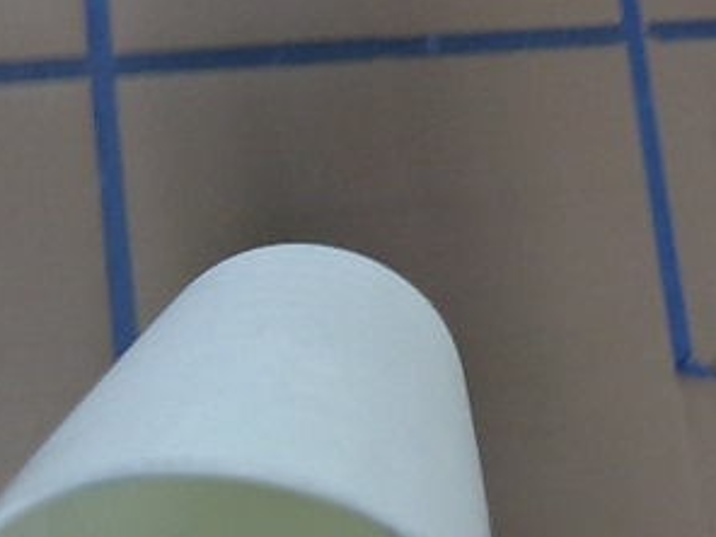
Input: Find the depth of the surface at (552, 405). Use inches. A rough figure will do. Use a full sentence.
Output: The distance from the camera to the surface at (552, 405) is 19 inches.
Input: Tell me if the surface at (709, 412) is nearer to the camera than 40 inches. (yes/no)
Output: Yes
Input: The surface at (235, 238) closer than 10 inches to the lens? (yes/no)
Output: No
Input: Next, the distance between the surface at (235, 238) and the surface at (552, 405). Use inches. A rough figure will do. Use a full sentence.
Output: Measured in 3D, the distance from the surface at (235, 238) to the surface at (552, 405) is 6 inches.
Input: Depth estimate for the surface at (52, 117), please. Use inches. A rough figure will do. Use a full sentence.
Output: The estimated depth of the surface at (52, 117) from the camera is 18 inches.
